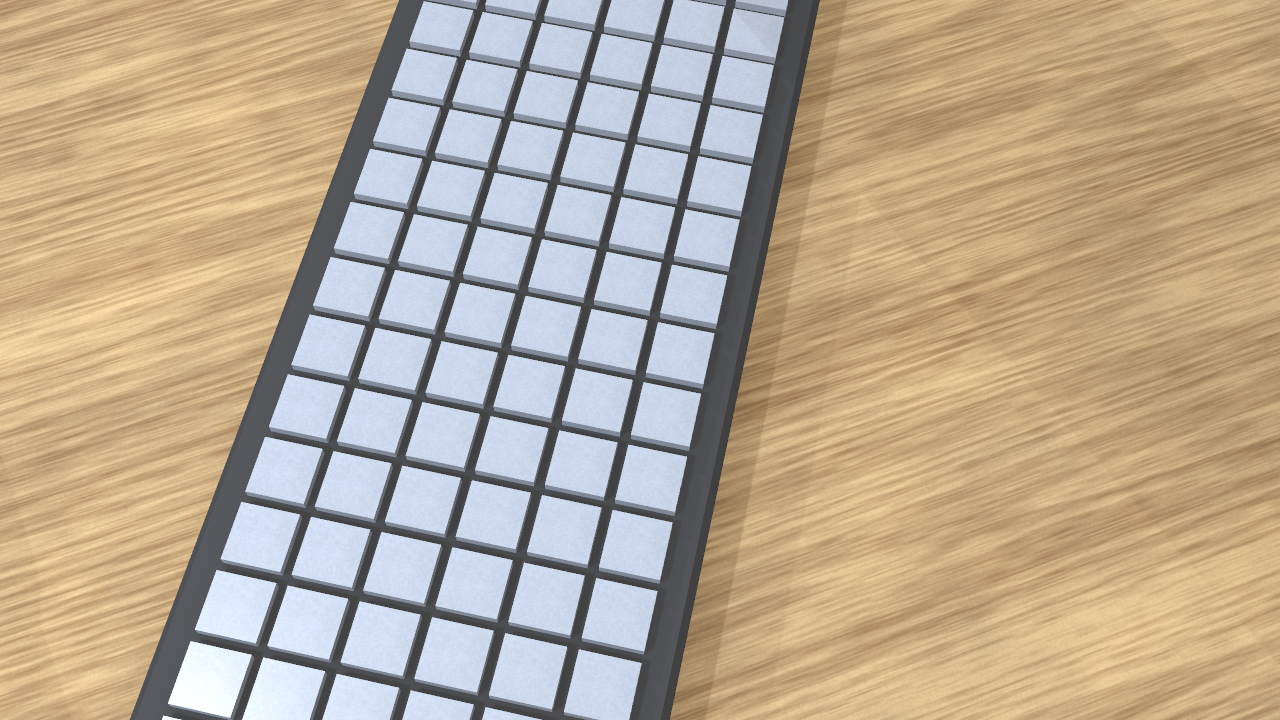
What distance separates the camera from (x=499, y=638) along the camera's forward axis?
14.61 inches

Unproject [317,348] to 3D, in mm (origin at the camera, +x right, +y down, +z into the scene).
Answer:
(-89, -3, 404)

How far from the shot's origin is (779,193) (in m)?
0.44

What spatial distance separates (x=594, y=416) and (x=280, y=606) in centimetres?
9.5

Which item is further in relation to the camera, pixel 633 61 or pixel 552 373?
pixel 633 61

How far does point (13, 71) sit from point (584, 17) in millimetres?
182

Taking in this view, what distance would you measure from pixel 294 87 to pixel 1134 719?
0.31 metres

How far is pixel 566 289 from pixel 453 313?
0.106 ft

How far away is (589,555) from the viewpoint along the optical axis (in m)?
0.38

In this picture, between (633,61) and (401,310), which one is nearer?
(401,310)

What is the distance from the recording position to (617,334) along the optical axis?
0.41m

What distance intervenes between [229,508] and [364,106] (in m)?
0.13

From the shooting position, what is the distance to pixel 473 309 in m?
0.41

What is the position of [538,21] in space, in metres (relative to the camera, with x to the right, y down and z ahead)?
(-0.032, -0.106, 0.460)

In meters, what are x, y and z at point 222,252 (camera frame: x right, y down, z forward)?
(-0.124, -0.032, 0.437)

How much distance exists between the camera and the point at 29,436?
0.41 metres

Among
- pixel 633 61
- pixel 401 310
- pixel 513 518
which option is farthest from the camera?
pixel 633 61

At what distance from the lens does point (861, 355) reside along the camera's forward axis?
0.42m

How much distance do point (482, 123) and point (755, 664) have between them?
17.7cm

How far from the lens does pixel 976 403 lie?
418mm

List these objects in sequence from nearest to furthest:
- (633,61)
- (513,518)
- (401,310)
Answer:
(513,518), (401,310), (633,61)

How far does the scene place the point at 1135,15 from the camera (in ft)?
1.58

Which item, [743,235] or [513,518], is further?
[743,235]
